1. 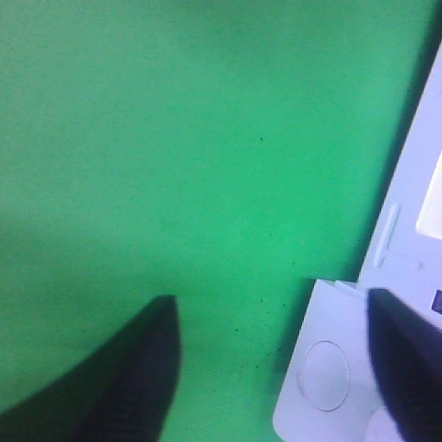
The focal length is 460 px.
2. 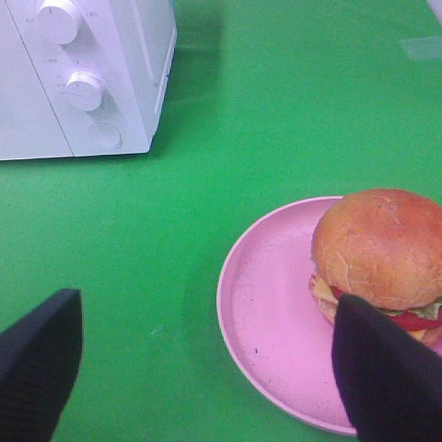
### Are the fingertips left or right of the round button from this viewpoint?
right

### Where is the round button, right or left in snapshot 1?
right

